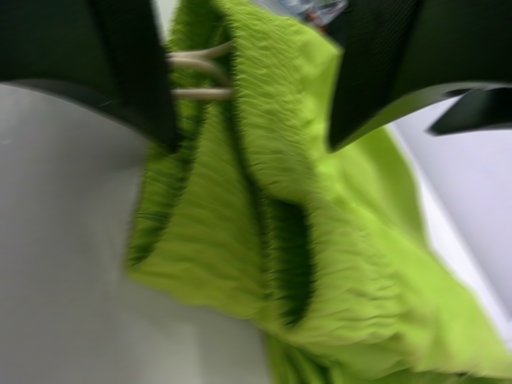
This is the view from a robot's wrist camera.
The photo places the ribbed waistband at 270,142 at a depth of 5.6 inches.
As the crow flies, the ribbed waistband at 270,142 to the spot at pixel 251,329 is 3.7 inches.
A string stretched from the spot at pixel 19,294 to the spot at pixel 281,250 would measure 3.7 inches.
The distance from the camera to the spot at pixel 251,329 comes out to 6.2 inches.
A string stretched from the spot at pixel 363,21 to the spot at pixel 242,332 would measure 5.7 inches.
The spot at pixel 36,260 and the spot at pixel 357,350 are 5.7 inches apart.
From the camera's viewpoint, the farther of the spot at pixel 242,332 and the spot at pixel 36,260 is the spot at pixel 242,332.
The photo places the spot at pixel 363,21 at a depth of 4.2 inches.
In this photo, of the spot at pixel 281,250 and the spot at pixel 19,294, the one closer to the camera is the spot at pixel 19,294.
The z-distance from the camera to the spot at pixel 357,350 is 6.0 inches.
